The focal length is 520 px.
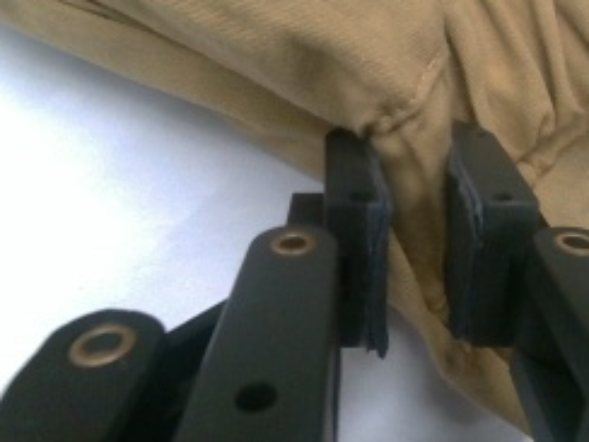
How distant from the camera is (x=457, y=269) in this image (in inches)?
2.97

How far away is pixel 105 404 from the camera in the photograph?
5.0 centimetres

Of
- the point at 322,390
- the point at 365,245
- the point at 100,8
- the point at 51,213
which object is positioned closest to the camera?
the point at 322,390

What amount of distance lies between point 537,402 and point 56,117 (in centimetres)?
11.4

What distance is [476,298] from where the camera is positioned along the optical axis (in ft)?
0.230

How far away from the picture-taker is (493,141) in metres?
0.080

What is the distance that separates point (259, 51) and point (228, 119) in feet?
0.155

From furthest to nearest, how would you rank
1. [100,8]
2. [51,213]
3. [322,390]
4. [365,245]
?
1. [51,213]
2. [100,8]
3. [365,245]
4. [322,390]

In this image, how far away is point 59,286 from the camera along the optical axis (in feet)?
0.373

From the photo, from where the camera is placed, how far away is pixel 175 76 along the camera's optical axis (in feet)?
0.312

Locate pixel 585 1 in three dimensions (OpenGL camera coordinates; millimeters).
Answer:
(48, 37, -80)

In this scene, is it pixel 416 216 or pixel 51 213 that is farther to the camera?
pixel 51 213

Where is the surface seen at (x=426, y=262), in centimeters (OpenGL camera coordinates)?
(2.2, -0.7, -8.5)

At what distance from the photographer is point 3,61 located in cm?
12.9

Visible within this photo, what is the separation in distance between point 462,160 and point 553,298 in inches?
1.02

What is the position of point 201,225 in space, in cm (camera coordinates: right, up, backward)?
(-1.9, -0.1, -11.5)

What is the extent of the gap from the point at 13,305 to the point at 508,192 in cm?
9.9

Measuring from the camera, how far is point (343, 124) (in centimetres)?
8.1

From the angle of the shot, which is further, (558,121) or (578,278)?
(558,121)

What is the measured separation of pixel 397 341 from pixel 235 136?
0.188 feet

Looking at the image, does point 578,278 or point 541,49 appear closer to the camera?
point 578,278

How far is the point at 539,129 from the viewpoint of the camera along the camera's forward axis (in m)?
0.085
